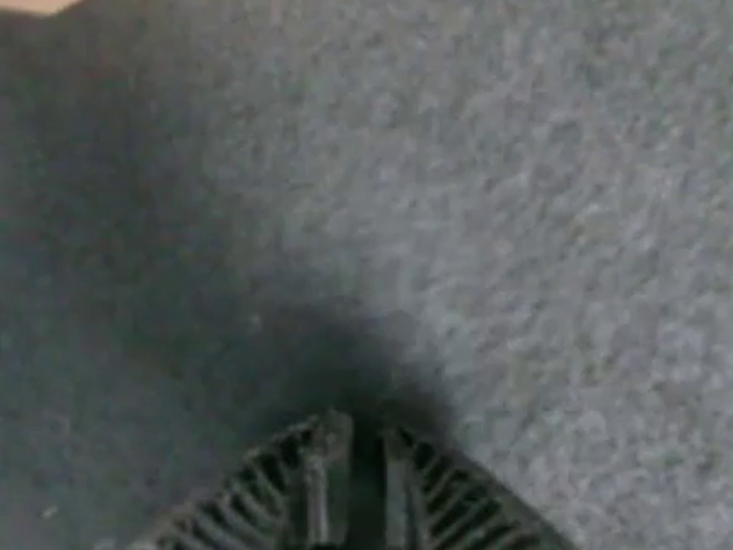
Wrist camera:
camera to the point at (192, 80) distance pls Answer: I'd say 14.5cm.
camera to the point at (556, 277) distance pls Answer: I'd say 13.1cm.
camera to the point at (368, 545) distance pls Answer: I'd say 13.5cm.
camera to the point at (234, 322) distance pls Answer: I'd say 15.1cm.
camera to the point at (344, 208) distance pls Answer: I'd say 14.0cm.
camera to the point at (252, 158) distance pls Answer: I'd say 14.4cm.
